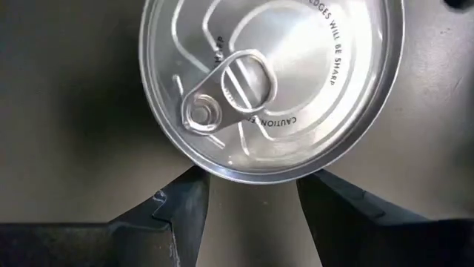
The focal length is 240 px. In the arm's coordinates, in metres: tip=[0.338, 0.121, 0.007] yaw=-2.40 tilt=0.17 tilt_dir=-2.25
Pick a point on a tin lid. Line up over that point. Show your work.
Tin lid: at (274, 81)
Spot straight below the gripper: (249, 156)
Offset right in the image ≈ -0.002 m
Offset up in the image ≈ 0.044 m
Image right, in the arm's axes = (cos(yaw), sin(yaw)) = (cos(-2.40), sin(-2.40)) = (-0.737, -0.675)
Image up, in the arm's axes = (-sin(yaw), cos(yaw)) = (0.675, -0.737)
Move = offset right * image right + offset up * image up = -0.002 * (-0.737, -0.675) + 0.044 * (0.675, -0.737) = (0.031, -0.031) m
Goal = tip + move = (0.338, 0.121) + (0.031, -0.031) = (0.369, 0.090) m
Distance to move = sqrt(0.031^2 + (-0.031)^2) = 0.044 m
Lined up to begin with (within 0.02 m)? 0.044 >= 0.02, so no
